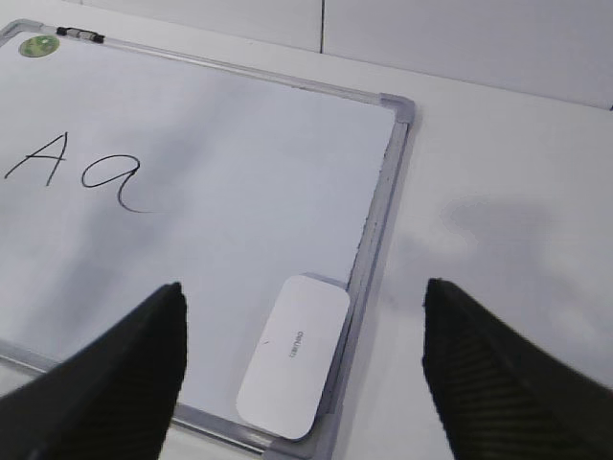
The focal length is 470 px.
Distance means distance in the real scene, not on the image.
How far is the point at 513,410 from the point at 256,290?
387mm

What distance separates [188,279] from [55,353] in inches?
4.97

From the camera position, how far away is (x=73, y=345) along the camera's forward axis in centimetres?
41.6

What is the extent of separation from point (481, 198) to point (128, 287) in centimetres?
38.5

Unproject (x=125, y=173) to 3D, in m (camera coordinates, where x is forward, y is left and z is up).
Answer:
(0.534, 0.207, 0.043)

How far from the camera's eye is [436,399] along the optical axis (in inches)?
4.42

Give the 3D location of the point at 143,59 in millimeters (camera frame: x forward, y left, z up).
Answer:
(662, 231, 213)

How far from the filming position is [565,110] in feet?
2.042

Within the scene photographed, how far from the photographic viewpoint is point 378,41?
2.137 ft

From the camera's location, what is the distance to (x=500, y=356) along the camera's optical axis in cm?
8.2

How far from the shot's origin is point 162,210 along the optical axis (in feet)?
1.656

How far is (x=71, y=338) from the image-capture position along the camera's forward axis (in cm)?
42.0

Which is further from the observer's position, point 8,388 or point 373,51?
point 373,51

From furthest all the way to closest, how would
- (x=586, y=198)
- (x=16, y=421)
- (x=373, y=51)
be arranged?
1. (x=373, y=51)
2. (x=586, y=198)
3. (x=16, y=421)

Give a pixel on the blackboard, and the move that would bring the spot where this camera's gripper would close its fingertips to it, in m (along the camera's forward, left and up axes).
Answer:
[382,212], offset (0.387, -0.081, 0.025)

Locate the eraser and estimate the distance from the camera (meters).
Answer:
(294, 356), 0.381 meters

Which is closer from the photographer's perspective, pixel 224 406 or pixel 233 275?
pixel 224 406

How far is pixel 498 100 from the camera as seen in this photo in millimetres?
634

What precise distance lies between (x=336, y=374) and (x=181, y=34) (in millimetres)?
555
